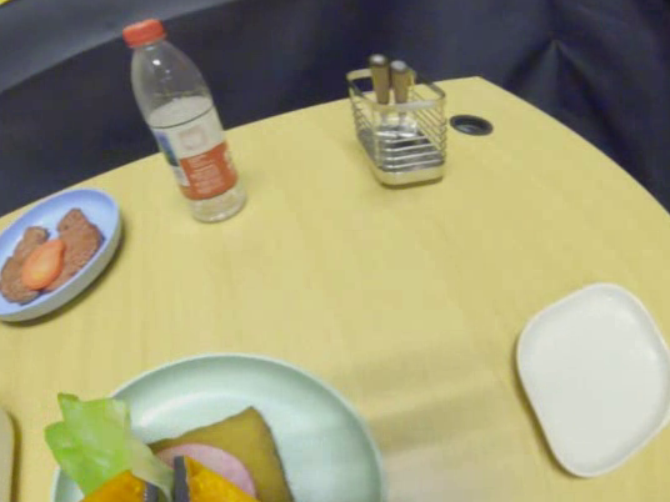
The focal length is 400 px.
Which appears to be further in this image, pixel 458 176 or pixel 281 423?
pixel 458 176

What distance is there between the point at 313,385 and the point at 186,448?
87mm

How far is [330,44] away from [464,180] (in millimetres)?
406

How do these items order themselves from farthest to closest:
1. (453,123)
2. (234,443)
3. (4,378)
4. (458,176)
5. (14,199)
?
(14,199), (453,123), (458,176), (4,378), (234,443)

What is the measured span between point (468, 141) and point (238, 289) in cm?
35.6

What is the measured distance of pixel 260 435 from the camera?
208mm

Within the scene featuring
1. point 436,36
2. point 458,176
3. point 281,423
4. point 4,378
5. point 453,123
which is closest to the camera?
point 281,423

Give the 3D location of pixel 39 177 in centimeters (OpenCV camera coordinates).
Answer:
(-50.7, -16.8, 56.6)

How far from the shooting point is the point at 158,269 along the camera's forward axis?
0.359 m

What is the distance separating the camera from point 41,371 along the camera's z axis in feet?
0.882

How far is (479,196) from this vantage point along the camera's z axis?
400 mm

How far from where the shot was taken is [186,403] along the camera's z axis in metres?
0.241

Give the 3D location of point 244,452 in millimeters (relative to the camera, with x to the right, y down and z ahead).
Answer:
(-42, 130, 198)

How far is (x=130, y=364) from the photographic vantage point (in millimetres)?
276

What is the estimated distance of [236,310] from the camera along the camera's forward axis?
1.030 ft

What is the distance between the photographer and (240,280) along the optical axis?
340 mm

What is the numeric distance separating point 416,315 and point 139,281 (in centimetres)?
25.4

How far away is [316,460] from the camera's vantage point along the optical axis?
208mm

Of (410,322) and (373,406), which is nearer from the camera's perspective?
(373,406)

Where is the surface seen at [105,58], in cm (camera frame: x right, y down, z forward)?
(-32.1, -37.0, 49.6)

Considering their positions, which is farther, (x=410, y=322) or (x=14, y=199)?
(x=14, y=199)

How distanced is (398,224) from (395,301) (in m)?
0.100

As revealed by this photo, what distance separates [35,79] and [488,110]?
2.291 ft
